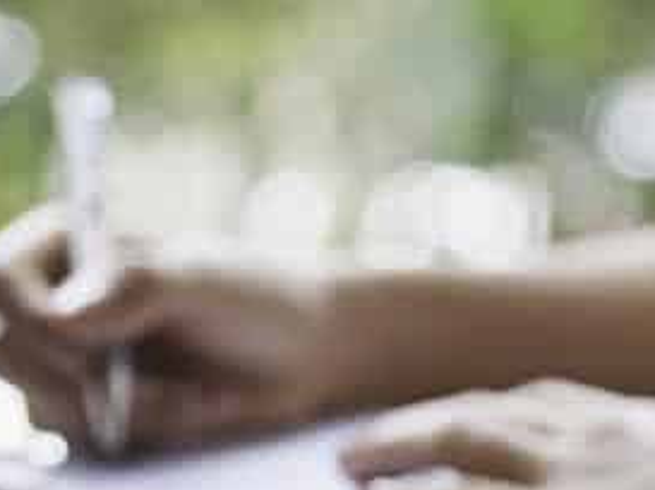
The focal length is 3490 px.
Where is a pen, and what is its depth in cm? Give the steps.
Position in the image: (92, 251)
Edges: (77, 78), (111, 452)
Size in the image = sqrt((111 - 77)^2 + (452 - 78)^2) = 376 px
Physical size ≈ 14.1 cm
Distance = focal length * physical size / size in the image = 3490 * 14.1 / 376 = 130.9 cm
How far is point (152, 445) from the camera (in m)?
1.296
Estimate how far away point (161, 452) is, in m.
1.290
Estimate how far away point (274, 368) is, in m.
1.337
